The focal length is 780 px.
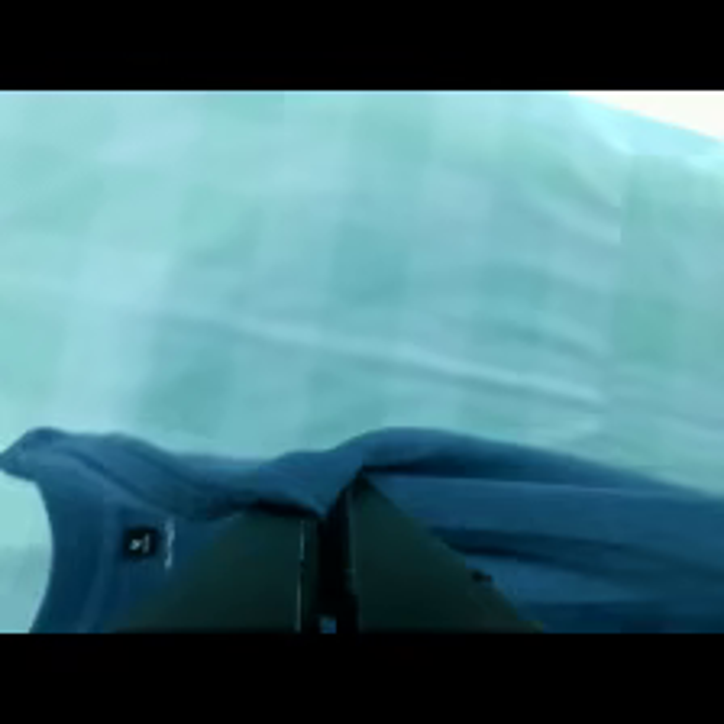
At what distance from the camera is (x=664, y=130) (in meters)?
0.43

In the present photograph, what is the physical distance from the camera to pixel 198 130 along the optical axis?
381 mm

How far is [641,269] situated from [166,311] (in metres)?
0.26

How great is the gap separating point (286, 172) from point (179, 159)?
52 mm

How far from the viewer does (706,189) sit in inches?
17.00

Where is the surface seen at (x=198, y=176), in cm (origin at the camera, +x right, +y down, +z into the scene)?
(-6.8, -9.7, 37.9)

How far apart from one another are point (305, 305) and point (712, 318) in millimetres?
226

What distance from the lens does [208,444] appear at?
0.37 m

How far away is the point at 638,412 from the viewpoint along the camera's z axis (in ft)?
1.36

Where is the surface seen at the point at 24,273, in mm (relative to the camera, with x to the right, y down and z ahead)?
(-145, -47, 359)

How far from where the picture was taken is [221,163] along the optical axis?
382 mm

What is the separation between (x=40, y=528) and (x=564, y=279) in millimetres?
290

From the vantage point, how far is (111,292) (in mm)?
366

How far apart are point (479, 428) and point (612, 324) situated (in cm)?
9.6

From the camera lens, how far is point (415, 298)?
1.309 feet

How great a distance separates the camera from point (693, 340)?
425 millimetres

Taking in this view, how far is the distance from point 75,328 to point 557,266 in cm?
24.9

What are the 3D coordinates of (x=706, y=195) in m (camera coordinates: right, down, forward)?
(0.205, -0.100, 0.431)
